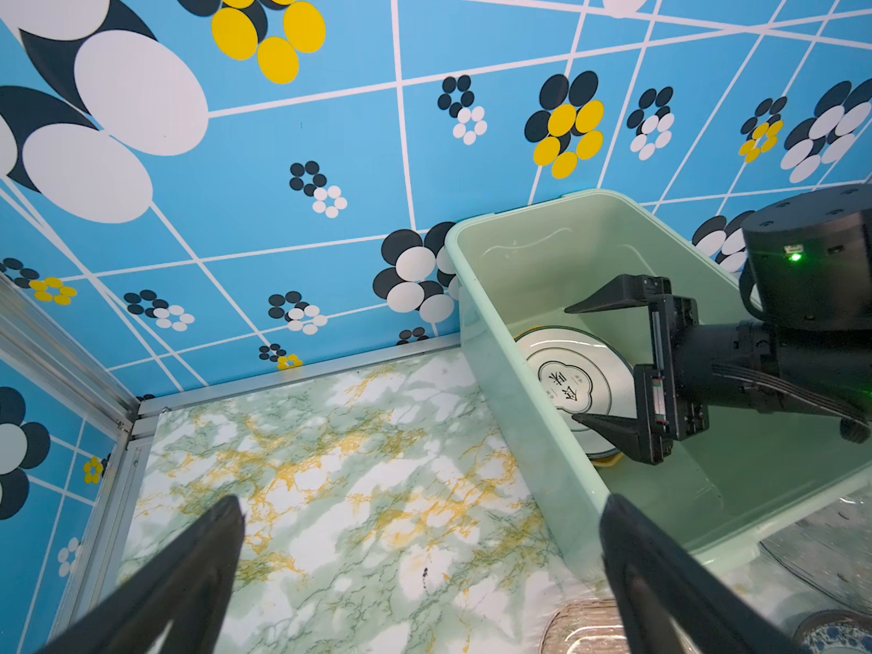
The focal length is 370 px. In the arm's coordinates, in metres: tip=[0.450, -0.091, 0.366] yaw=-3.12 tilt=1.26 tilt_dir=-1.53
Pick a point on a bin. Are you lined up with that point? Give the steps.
Bin: pixel (764, 468)
Spot straight below the gripper: (429, 651)
Error right in the image ≈ 0.335 m
Error up in the image ≈ 0.117 m
Image right, in the arm's axes = (cos(yaw), sin(yaw)) = (cos(-3.12), sin(-3.12)) = (-1.000, -0.022)
Image up, in the arm's axes = (-sin(yaw), cos(yaw)) = (0.022, -1.000)
Move = error right * image right + error up * image up = 0.335 * (-1.000, -0.022) + 0.117 * (0.022, -1.000) = (-0.332, -0.124) m
New position = tip + move = (0.450, -0.091) + (-0.332, -0.124) = (0.118, -0.215) m
Distance to move = sqrt((-0.332)^2 + (-0.124)^2) = 0.354 m
Lined up (within 0.02 m)? 0.354 >= 0.02, so no
